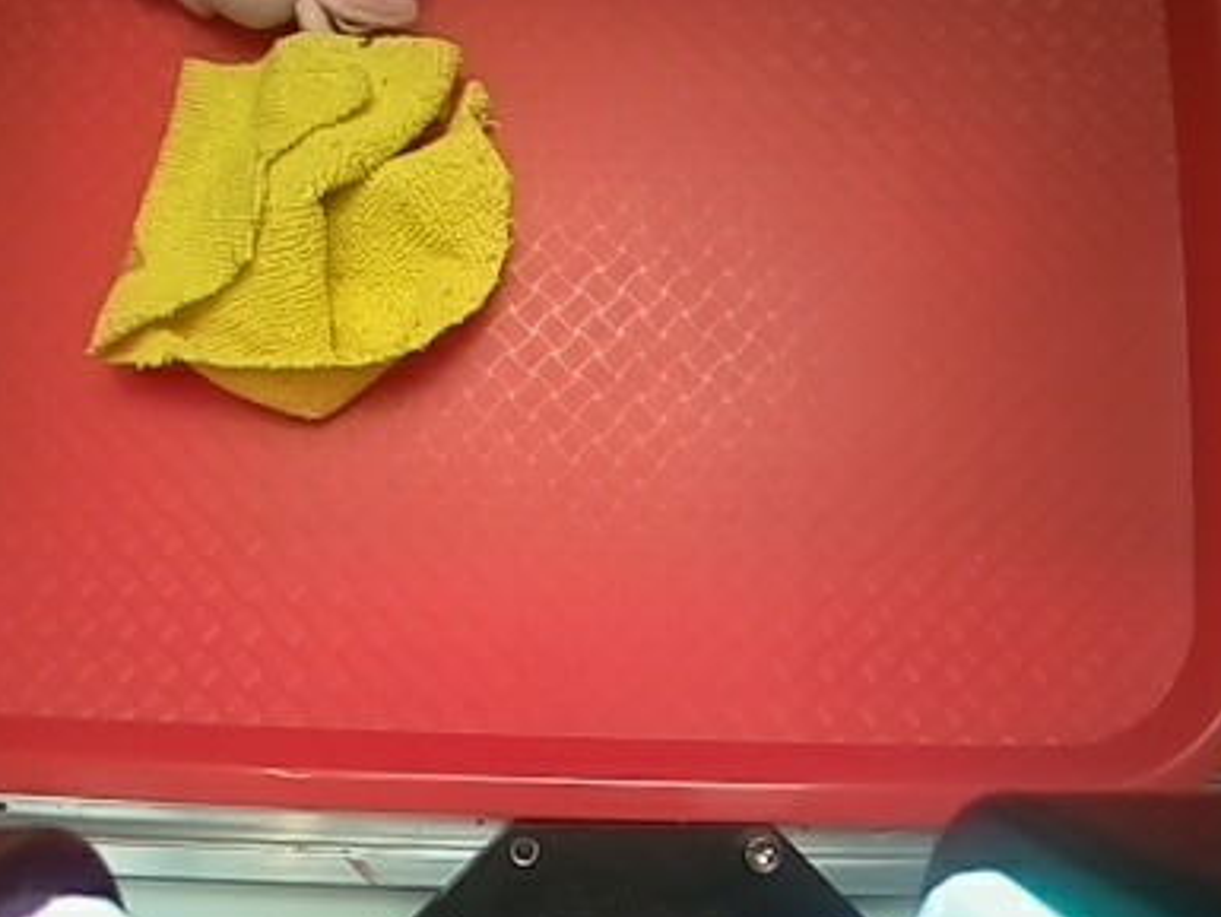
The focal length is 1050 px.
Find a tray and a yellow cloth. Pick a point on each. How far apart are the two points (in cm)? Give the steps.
Tray: at (832, 487), depth ≈ 26.8 cm
Yellow cloth: at (309, 249), depth ≈ 26.0 cm
Difference across the image ≈ 14.5 cm
Depth difference = 26.8 - 26.0 = 0.8 cm
Straight-line distance = sqrt(difference across the image^2 + depth difference^2) = sqrt(14.5^2 + 0.8^2) = 14.5 cm
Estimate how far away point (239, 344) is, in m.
0.26
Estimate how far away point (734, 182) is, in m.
0.28
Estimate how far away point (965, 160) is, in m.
0.27
